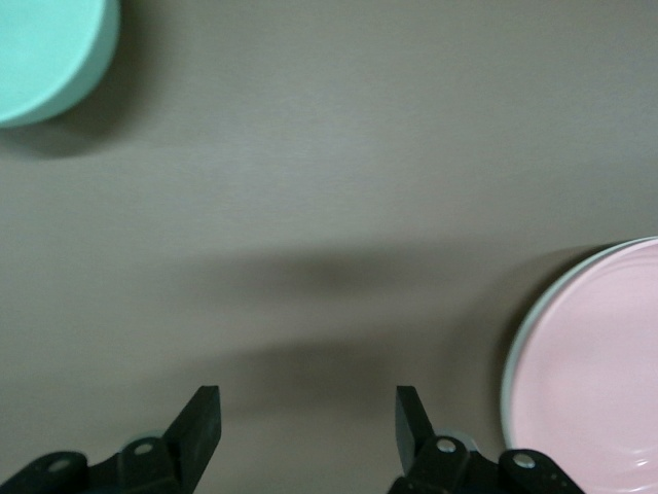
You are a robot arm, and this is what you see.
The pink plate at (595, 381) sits 0.264 metres from the camera.
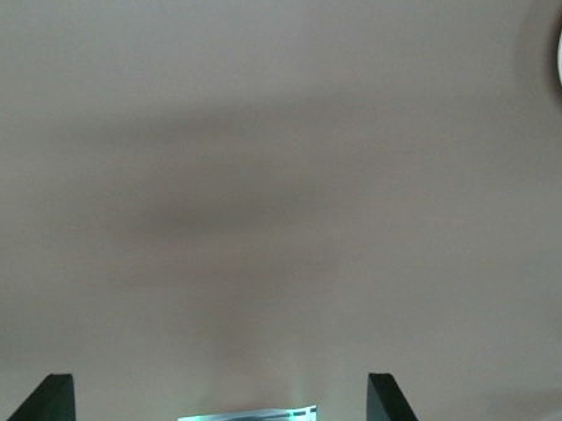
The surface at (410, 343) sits 0.680 metres from the camera.
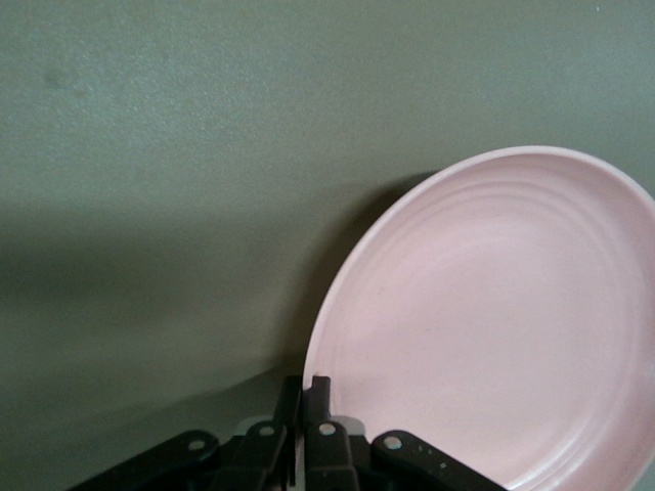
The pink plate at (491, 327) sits 0.189 metres from the camera.
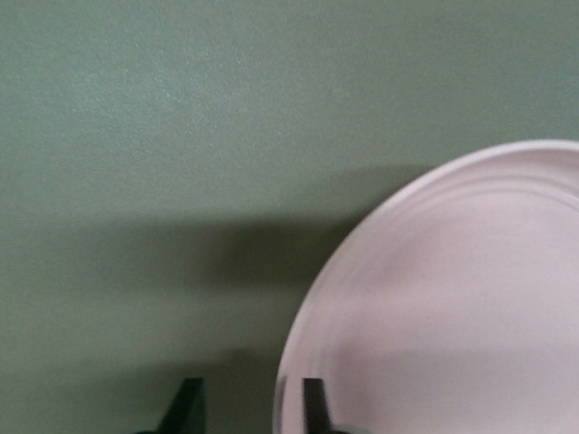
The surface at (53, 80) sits 0.178 metres from the camera.
